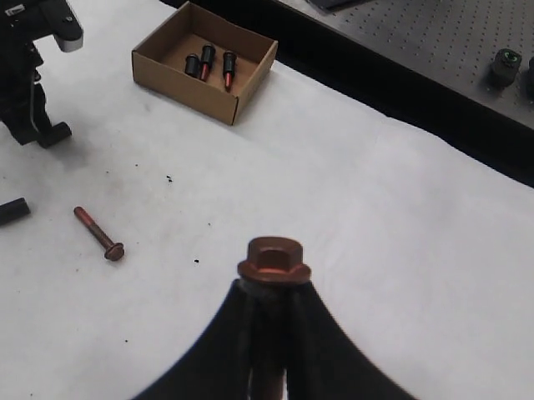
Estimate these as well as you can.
### Grasp planning: width of the brown cardboard box?
1. 0.28 m 2. 0.09 m 3. 0.51 m 4. 0.16 m
4.

### The brown cardboard box at <171, 39> to the copper hex-head bolt at <273, 262>, how far?
1. 0.55 m 2. 1.19 m 3. 0.81 m 4. 1.75 m
1.

